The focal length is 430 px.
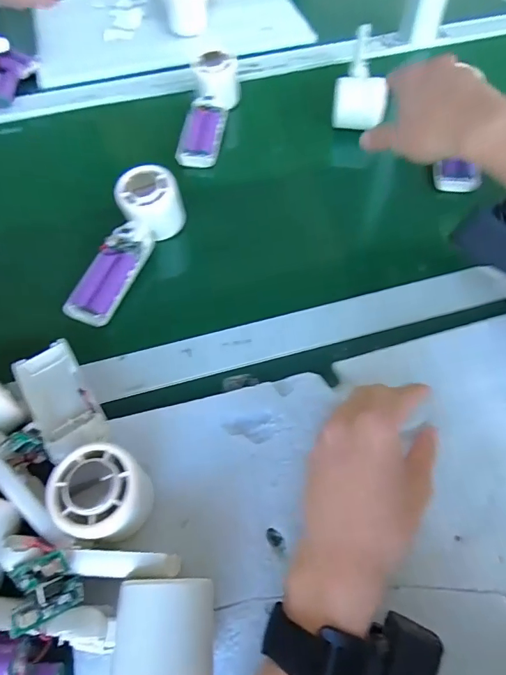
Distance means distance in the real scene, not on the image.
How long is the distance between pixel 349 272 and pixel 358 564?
1.607 ft

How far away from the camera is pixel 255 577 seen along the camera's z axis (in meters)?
0.29

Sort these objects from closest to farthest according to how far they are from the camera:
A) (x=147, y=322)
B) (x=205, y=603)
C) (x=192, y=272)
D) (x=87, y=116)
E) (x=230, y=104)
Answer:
(x=205, y=603)
(x=147, y=322)
(x=230, y=104)
(x=192, y=272)
(x=87, y=116)

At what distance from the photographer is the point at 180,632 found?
0.801ft

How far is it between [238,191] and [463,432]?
1.558ft

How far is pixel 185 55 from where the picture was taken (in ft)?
2.11

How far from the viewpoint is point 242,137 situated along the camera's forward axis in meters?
0.64

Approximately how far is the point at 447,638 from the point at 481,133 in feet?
1.06

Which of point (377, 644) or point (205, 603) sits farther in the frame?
point (205, 603)

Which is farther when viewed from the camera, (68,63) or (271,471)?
(68,63)

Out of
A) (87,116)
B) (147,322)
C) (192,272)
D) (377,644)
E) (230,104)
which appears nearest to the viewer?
(377,644)

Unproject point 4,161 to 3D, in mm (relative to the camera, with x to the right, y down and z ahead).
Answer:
(-396, -280, 692)

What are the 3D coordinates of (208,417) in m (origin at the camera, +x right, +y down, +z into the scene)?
(-0.036, 0.063, 0.344)

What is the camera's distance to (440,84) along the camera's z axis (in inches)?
12.07

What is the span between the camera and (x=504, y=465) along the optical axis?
1.062ft

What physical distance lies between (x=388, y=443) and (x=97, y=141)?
0.78m

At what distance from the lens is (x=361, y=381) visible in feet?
1.18

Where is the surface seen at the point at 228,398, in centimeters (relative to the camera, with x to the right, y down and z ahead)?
(-2.0, 5.0, 35.5)

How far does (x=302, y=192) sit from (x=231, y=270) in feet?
0.53

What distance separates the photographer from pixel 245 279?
682mm

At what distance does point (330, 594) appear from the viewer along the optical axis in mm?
224

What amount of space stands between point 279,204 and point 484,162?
405 mm

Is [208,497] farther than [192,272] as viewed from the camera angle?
No
